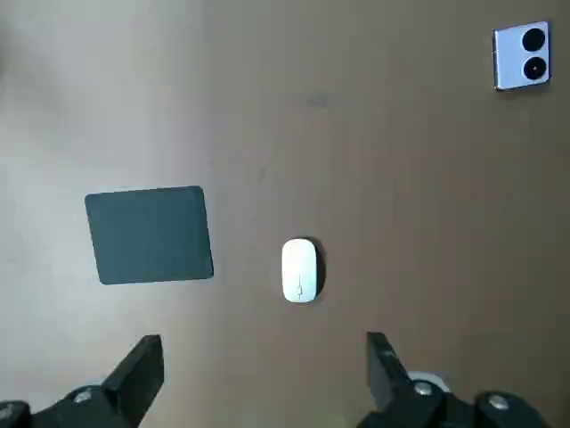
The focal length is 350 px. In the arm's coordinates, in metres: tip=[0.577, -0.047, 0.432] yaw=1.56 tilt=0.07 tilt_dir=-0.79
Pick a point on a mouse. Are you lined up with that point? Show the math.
Mouse: at (300, 267)
Where the gripper would land: (293, 206)
Error right in the picture ~ 0.011 m
Error up in the picture ~ -0.101 m
Picture right, in the arm's axes = (cos(yaw), sin(yaw)) = (cos(1.56), sin(1.56)) = (0.011, 1.000)
Picture up, in the arm's axes = (-sin(yaw), cos(yaw)) = (-1.000, 0.011)
Move = error right * picture right + error up * picture up = 0.011 * (0.011, 1.000) + (-0.101) * (-1.000, 0.011) = (0.101, 0.010) m
Goal = tip + move = (0.577, -0.047) + (0.101, 0.010) = (0.678, -0.037) m
Distance to move = sqrt(0.101**2 + 0.010**2) = 0.101 m
Lined up (within 0.02 m)? 0.101 >= 0.02, so no
